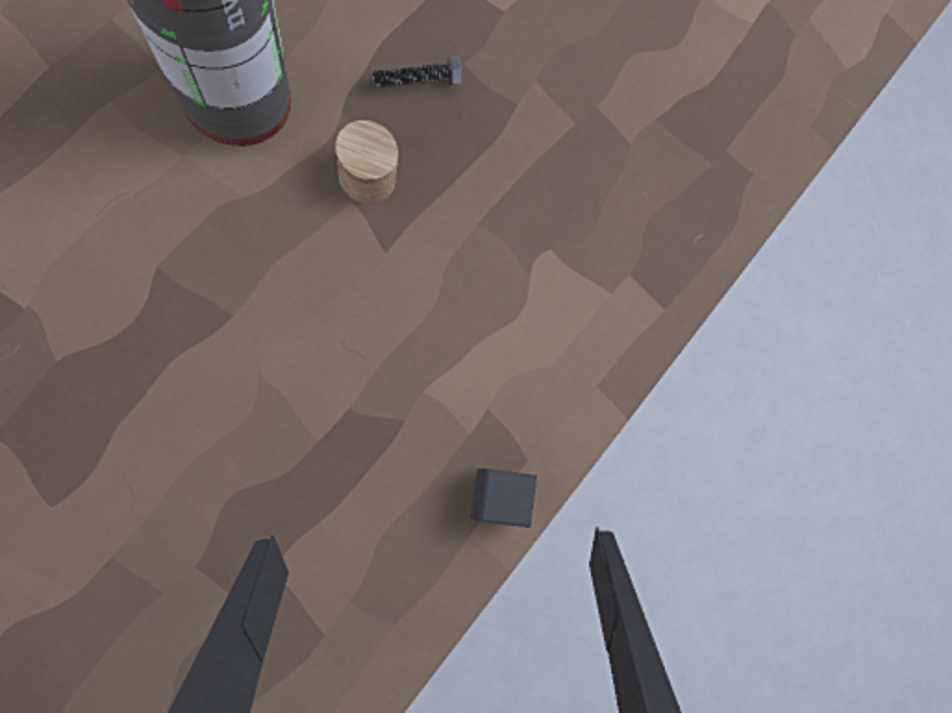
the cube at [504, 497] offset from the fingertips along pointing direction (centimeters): 11
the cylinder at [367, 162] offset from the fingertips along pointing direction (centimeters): 21
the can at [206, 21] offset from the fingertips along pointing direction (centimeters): 17
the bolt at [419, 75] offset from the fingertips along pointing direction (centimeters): 27
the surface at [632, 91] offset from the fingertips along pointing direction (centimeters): 30
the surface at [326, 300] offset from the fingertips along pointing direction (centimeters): 18
